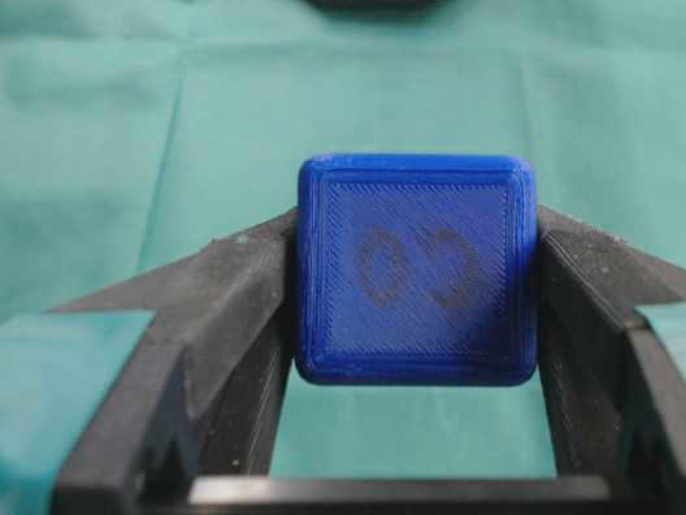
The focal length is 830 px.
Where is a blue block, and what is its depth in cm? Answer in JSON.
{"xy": [417, 242], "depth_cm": 16.0}
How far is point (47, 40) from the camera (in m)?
0.59
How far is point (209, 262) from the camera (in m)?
0.13
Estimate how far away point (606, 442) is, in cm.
12.7
